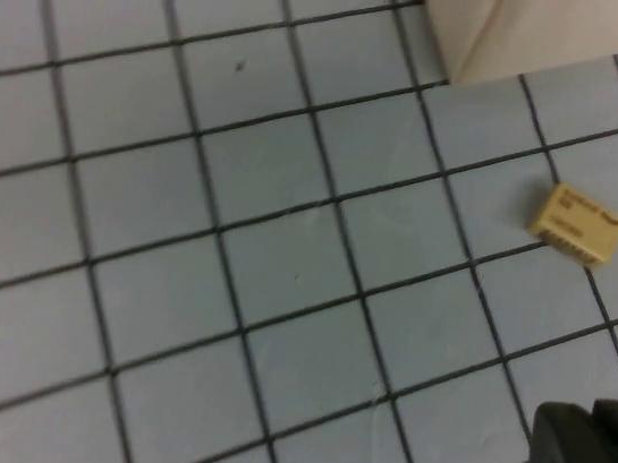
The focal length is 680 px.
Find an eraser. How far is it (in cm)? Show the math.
Pixel: (577, 222)
Opposite edges: (542, 205), (615, 249)
Apparent span = √((615 - 542)² + (249 - 205)²) = 85 px
True span ≈ 3.8 cm
Distance = focal length × true span / apparent span = 680 × 3.8 / 85 = 30.4 cm
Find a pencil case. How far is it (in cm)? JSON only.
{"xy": [549, 34], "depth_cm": 29.3}
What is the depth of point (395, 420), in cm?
28.5
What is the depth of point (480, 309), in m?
0.302
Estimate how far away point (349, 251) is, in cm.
30.0
